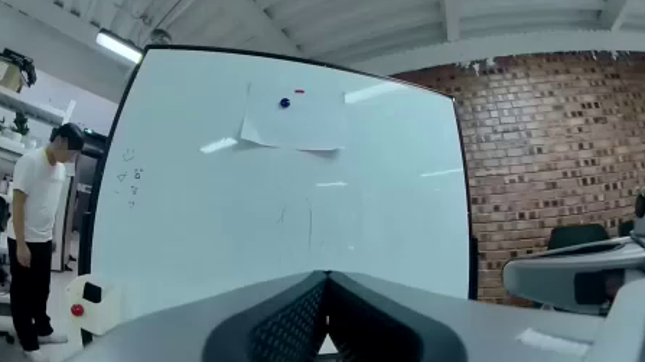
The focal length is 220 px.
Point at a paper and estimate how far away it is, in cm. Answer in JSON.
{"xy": [297, 118], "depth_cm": 61.0}
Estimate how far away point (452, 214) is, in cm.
65.2
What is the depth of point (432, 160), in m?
0.684
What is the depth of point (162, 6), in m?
1.438
